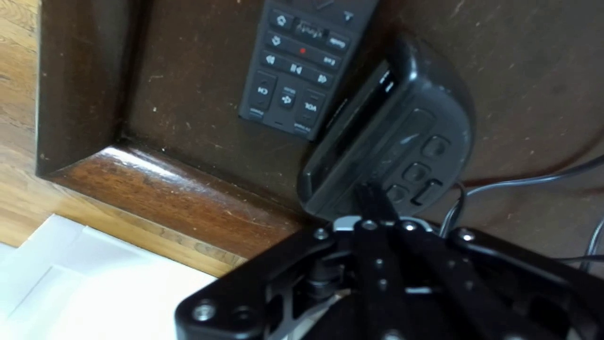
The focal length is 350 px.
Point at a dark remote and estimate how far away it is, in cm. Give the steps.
Pixel: (311, 29)
Opposite edges: (256, 40), (344, 70)
Size in the image = √((344 - 256)² + (70 - 40)²) = 93 px
True size ≈ 4.2 cm
Depth = focal length × true size / size in the image = 350 × 4.2 / 93 = 15.8 cm
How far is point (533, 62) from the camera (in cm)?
16.8
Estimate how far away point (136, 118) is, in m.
0.207
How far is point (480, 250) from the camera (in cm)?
11.2
